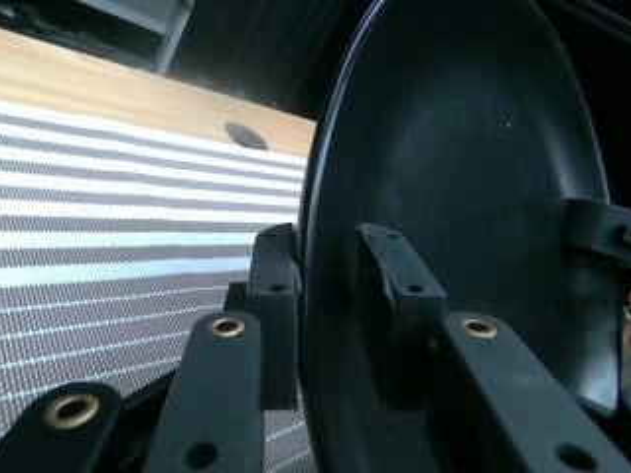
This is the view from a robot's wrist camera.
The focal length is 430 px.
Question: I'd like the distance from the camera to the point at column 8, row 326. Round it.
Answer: 16 centimeters

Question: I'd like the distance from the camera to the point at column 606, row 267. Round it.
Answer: 23 centimeters

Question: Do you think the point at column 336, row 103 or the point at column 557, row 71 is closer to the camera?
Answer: the point at column 336, row 103

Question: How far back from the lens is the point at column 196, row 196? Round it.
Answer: 30 centimeters

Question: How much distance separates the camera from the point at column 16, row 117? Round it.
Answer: 25 centimeters

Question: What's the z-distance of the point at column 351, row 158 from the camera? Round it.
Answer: 12 centimeters

